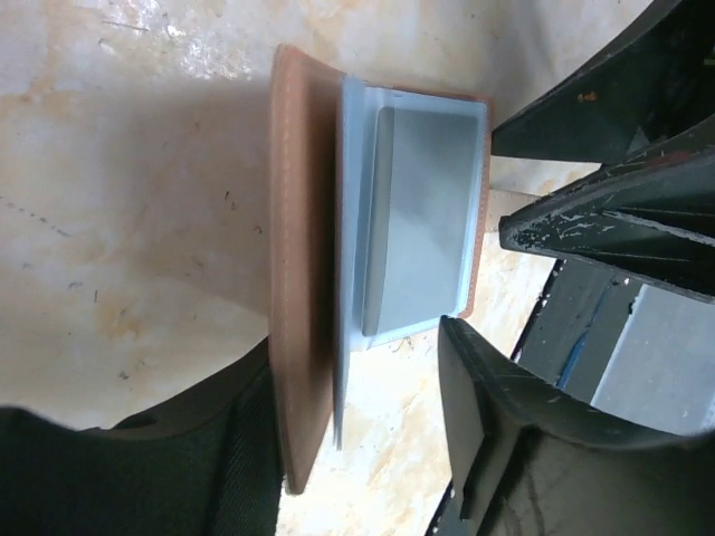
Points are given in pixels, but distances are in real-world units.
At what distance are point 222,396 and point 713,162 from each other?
0.153 metres

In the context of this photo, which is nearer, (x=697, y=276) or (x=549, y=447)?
(x=549, y=447)

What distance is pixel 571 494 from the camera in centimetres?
5.3

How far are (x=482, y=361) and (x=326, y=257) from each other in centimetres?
4.7

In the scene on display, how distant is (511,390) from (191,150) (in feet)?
0.361

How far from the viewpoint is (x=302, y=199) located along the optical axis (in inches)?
4.27

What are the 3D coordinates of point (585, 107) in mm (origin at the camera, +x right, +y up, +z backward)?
(97, 68, -200)

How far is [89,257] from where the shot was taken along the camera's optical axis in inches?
5.27

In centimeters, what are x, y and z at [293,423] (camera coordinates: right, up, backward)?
(-1.5, -3.6, -11.1)

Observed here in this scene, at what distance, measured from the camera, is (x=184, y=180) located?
0.144 metres

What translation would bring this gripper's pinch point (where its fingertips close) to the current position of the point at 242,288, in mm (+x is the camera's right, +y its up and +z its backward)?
(-44, 12, -15)

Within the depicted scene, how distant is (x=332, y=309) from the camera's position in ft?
0.444

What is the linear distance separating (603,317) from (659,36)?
8.19 inches

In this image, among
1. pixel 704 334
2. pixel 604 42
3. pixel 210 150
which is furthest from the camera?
pixel 704 334

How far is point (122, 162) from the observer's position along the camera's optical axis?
13.3cm

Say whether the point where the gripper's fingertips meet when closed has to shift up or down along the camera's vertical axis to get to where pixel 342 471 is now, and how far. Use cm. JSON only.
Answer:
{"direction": "down", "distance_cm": 7.2}

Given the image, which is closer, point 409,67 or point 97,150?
point 97,150

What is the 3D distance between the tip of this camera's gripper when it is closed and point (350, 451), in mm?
93

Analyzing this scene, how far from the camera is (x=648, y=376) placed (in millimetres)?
418

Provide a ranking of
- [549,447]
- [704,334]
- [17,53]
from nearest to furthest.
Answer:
[549,447] < [17,53] < [704,334]

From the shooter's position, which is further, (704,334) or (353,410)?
(704,334)

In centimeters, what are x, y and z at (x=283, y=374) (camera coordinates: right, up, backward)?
(-1.6, -2.3, -10.5)

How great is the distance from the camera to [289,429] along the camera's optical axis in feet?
0.356

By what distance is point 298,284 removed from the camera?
0.361ft

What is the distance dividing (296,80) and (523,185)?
0.581 ft

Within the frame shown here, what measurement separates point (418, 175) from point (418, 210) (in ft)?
0.044

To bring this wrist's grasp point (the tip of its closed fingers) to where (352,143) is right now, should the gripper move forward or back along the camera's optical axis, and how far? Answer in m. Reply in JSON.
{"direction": "back", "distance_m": 0.030}
